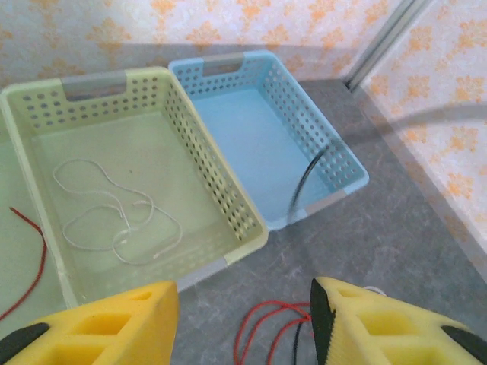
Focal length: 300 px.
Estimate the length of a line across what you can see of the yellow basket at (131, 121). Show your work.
Actual size ≈ 20.8 cm
Edges: (36, 207), (217, 147)
Apparent size = √((217 − 36)² + (207 − 147)²) = 191 px
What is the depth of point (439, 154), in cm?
62.2
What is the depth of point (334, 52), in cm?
65.0
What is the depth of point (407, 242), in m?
0.525
